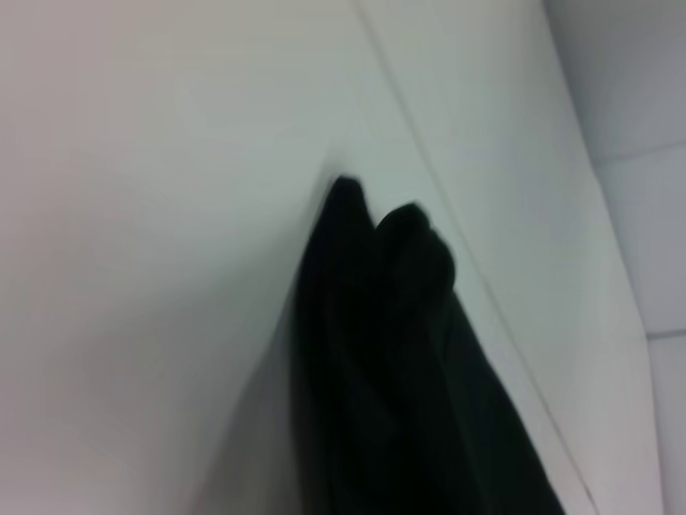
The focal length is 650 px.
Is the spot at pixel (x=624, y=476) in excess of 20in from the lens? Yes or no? yes
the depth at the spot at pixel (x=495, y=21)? 0.627m
